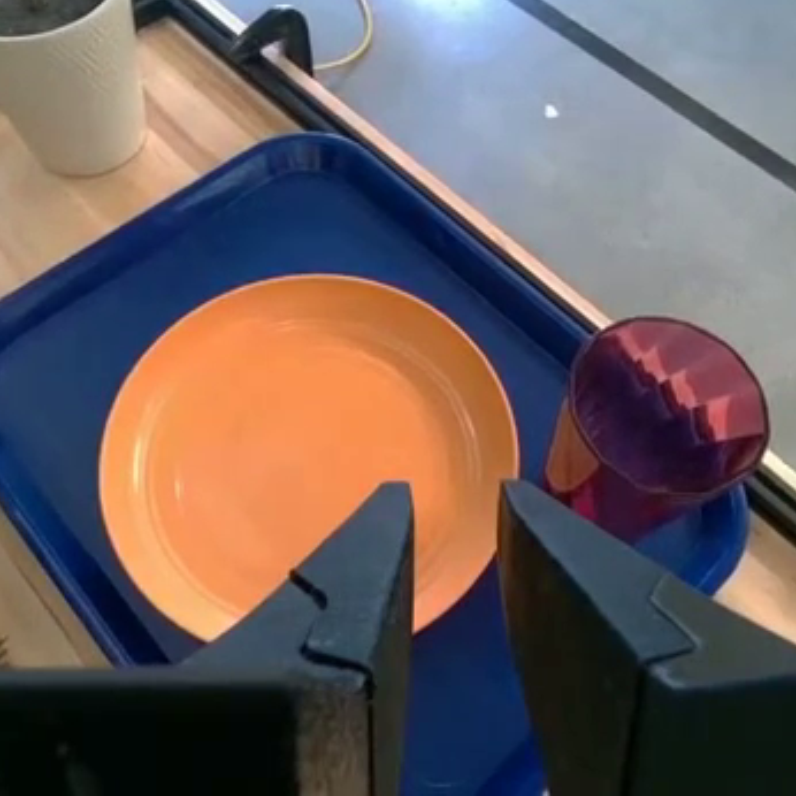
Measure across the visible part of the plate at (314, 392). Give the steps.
Physical size ≈ 25.0 cm
Opposite edges: (98, 464), (517, 445)
Size in the image = sqrt((517 - 98)^2 + (464 - 445)^2) = 419 px
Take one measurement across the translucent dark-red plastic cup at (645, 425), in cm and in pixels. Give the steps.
Physical size ≈ 8.3 cm
Opposite edges: (570, 387), (744, 475)
Size in the image = sqrt((744 - 570)^2 + (475 - 387)^2) = 195 px
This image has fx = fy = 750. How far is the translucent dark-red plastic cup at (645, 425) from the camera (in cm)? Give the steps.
Depth = focal length * physical size / size in the image = 750 * 8.3 / 195 = 31.9 cm
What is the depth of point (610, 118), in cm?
194.9
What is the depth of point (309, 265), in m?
0.56
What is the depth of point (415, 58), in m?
2.03
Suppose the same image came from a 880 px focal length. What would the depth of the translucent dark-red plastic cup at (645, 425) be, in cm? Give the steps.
Depth = focal length * physical size / size in the image = 880 * 8.3 / 195 = 37.5 cm
